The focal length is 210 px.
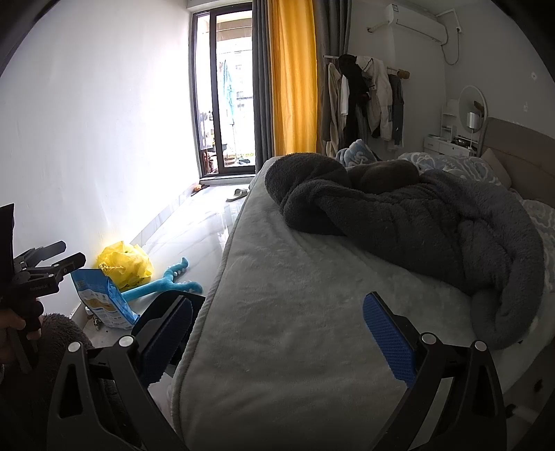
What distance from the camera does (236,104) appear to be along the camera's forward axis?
2080 millimetres

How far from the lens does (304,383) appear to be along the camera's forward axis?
19.9 cm

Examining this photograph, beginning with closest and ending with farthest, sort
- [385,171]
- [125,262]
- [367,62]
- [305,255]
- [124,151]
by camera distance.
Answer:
1. [305,255]
2. [385,171]
3. [125,262]
4. [124,151]
5. [367,62]

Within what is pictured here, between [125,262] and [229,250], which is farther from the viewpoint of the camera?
[125,262]

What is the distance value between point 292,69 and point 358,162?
1.525 meters

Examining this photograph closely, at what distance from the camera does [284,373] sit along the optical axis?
0.212 metres

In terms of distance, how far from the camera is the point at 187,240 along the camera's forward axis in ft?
4.416

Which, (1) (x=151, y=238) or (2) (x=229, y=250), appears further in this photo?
(1) (x=151, y=238)

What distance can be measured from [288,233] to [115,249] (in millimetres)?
1002

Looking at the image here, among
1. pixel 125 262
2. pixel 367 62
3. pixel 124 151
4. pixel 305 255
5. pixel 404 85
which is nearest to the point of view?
pixel 305 255

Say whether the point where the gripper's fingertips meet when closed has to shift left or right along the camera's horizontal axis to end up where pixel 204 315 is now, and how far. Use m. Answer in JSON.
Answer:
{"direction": "left", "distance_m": 0.115}

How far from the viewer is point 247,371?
218 mm

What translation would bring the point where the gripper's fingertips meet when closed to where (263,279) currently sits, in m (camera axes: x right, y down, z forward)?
(-0.025, 0.042, 0.234)

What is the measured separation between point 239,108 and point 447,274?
246.8cm

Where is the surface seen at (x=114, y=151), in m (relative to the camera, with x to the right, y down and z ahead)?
(-1.004, -0.508, 0.953)

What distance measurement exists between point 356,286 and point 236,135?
2402mm

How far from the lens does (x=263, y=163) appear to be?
204.9 centimetres

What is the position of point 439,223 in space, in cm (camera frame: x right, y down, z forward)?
(36.7, -2.4, 38.2)

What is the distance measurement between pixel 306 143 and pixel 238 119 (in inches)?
34.58

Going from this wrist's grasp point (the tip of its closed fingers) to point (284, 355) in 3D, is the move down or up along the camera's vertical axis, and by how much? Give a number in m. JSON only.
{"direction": "down", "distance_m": 0.113}

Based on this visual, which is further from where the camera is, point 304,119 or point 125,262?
point 304,119

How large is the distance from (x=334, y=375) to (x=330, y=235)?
35.9 centimetres

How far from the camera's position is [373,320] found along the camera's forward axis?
0.097 metres

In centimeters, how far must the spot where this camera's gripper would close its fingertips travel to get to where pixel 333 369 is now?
16.4

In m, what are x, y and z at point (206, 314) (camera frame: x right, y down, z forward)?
(-0.111, 0.126, 0.306)

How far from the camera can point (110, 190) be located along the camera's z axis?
96.6 cm

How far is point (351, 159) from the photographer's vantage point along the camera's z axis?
76.5 cm
